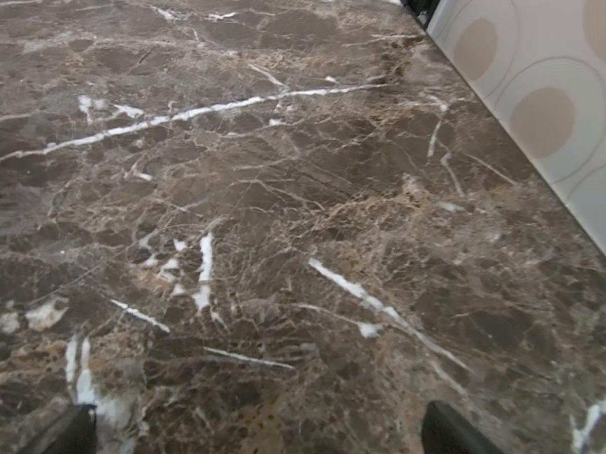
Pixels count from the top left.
How far is the surface at (308, 426) to the surface at (410, 206)? A rough figure will do. 13 centimeters
Report the depth value at the surface at (486, 275). A rough figure will do. 20 centimeters
Which one is farther, camera-wise: the surface at (308, 426) or the surface at (275, 123)? the surface at (275, 123)
The surface at (410, 206) is how far from the camera? A rough figure will do. 21 centimeters
Is the distance from the camera to the surface at (194, 426) smaller than the distance from the camera to the surface at (363, 218)? yes
Tell me how far into the scene the surface at (69, 75) sits, measured from the camera. A rough figure will do. 21 centimeters
